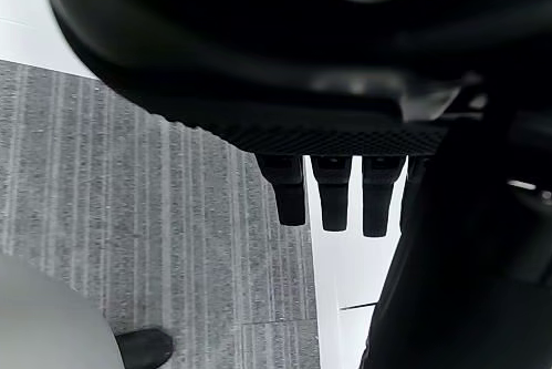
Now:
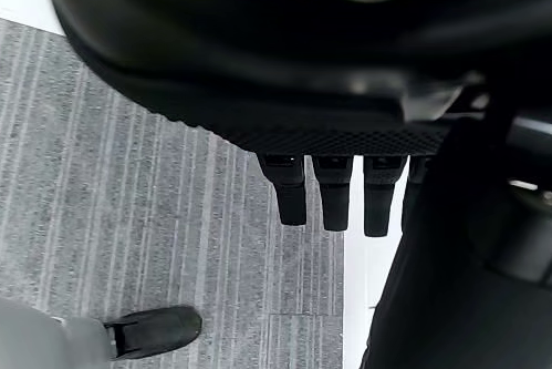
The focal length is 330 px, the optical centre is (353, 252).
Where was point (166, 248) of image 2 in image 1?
[127, 269]
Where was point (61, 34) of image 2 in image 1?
out of view
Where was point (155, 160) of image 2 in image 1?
[106, 179]
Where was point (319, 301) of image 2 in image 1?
[291, 307]
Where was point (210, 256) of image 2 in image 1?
[175, 272]
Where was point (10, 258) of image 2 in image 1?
out of view
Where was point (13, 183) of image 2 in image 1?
out of view
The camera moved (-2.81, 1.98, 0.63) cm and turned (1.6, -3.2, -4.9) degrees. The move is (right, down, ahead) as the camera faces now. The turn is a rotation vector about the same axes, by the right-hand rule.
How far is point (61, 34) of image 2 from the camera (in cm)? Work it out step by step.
Same point in image 1: out of view, so can't triangulate
Estimated depth ≈ 51.9 cm
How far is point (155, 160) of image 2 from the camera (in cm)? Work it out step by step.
Same point in image 1: (106, 179)
Lens distortion: small
Corrected for the turn = (106, 179) rotated by (-1.6, 3.2, 4.9) degrees = (141, 172)
Shift in x = 141 - 155 = -14 px
Pixels from centre = 141 - 353 = -212 px
Depth = (focal length * move right - pixels from centre * move ahead) / shift = (330 * (-2.81) - (-212) * 0.63) / (-14) = (-927.3 - (-133.56)) / (-14) = -793.74 / (-14) = 56.7 cm
